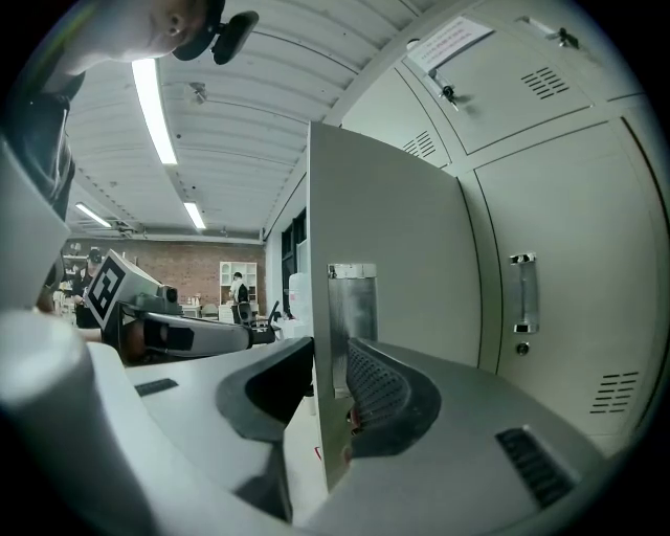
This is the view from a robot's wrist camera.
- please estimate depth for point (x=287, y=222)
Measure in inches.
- 137.1 in.
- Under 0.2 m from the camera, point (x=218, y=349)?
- Yes.
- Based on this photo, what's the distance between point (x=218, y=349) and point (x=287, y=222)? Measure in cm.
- 363.4 cm.
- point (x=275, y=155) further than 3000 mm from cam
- No.
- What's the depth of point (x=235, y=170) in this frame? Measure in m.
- 1.926 m.
